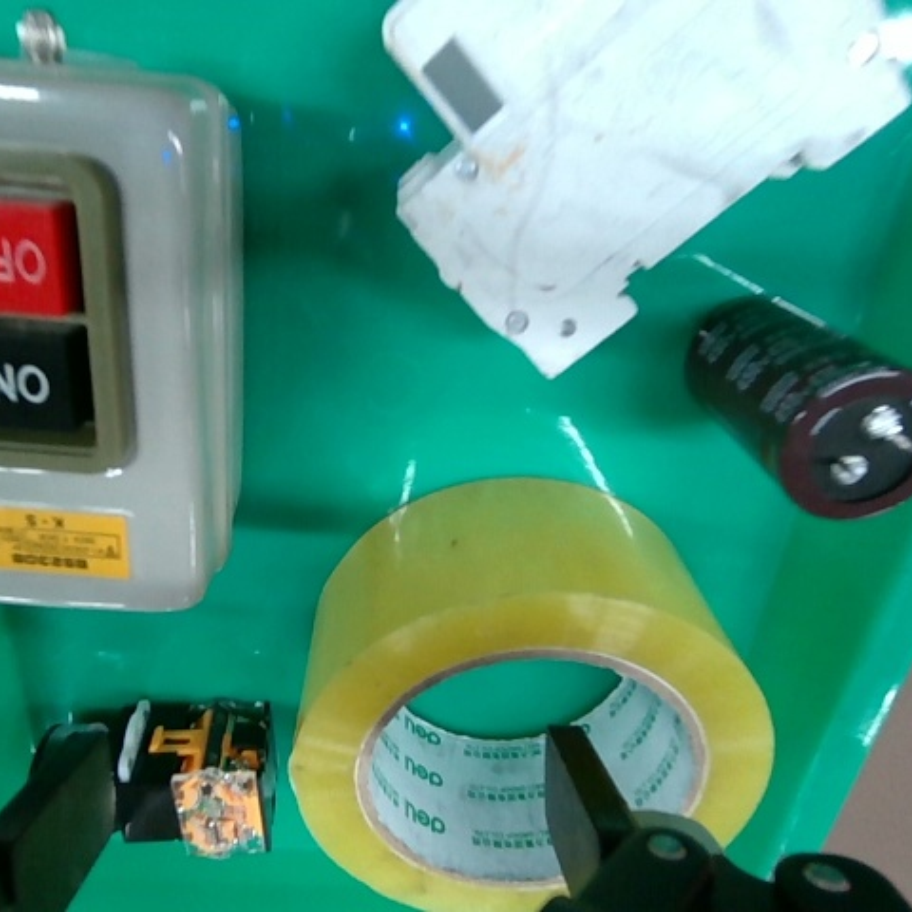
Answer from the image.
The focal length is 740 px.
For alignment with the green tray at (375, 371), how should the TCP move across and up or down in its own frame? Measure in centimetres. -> right by 1.0 cm, up by 8.3 cm
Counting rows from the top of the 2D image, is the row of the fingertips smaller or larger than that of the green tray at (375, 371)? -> larger
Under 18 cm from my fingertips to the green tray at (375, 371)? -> yes
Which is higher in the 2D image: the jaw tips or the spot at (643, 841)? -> the jaw tips
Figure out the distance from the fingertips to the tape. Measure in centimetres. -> 5.6 cm
